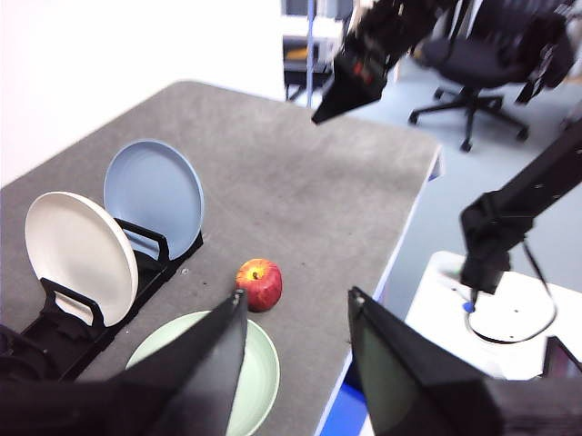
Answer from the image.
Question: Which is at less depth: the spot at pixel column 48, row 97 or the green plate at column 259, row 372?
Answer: the green plate at column 259, row 372

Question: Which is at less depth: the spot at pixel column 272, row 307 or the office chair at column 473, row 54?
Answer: the spot at pixel column 272, row 307

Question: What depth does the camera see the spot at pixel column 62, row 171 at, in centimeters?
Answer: 86 cm

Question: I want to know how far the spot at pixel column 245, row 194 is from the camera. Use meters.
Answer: 0.81 m

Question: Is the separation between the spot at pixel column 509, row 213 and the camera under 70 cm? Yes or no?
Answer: yes

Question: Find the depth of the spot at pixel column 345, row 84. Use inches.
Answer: 18 in

